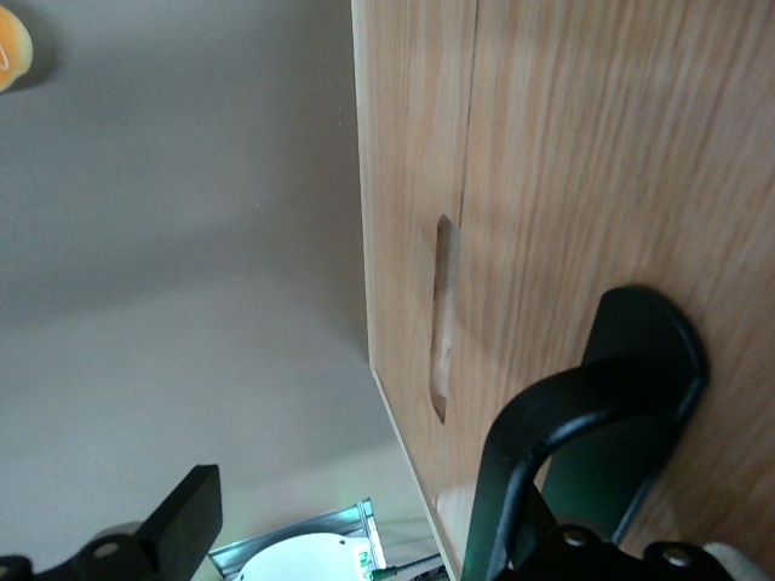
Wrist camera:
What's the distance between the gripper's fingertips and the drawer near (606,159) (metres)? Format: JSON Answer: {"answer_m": 0.118}
